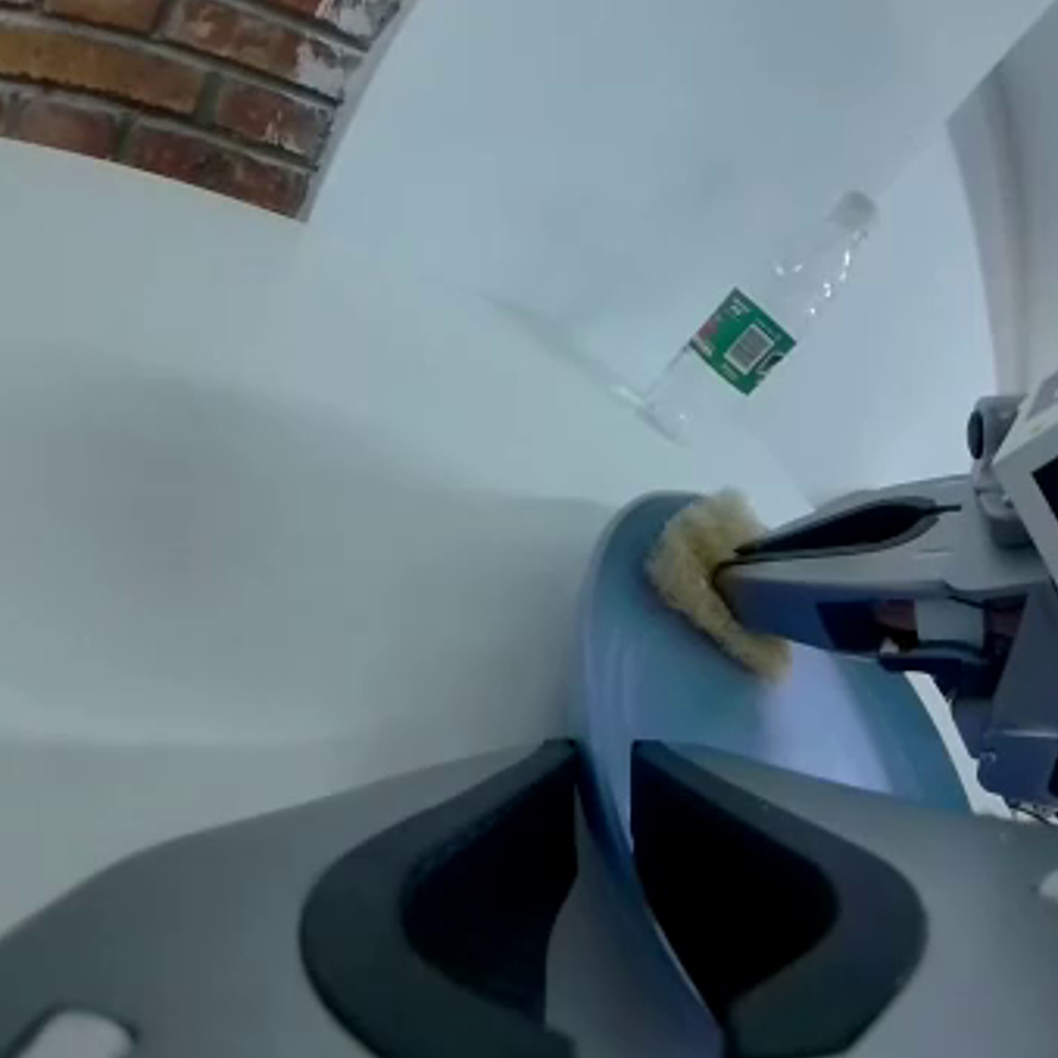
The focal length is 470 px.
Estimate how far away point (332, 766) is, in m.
0.090
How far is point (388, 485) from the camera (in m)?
0.155
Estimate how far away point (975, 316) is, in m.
0.935
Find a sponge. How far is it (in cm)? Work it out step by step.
Location: (697, 572)
Endpoints: (694, 500), (726, 653)
Span in the image = sqrt((726 - 694)^2 + (653 - 500)^2) = 156 px
True span: about 6.9 cm
Depth = focal length * true span / span in the image = 470 * 6.9 / 156 = 20.8 cm
